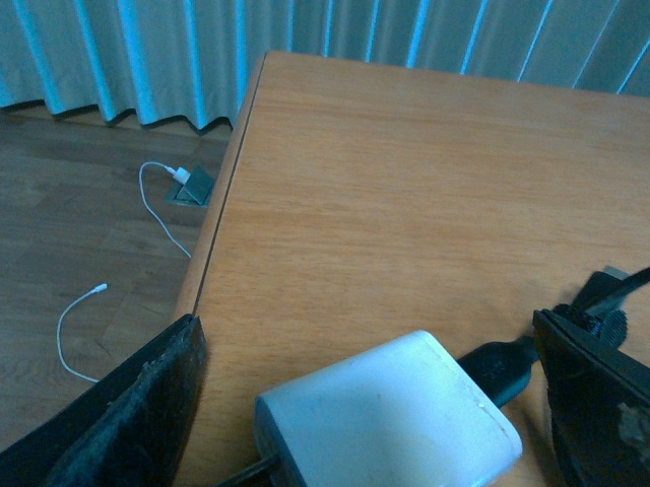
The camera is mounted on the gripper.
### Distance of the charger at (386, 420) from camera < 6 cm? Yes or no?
No.

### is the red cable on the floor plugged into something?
The cable's white, not red, and yes, it's plugged in.

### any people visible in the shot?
No, there's nobody in view.

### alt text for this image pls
A gripper's dark fingers near a pale blue rounded block and a black object on a wooden table, with a white cable on the floor beyond.

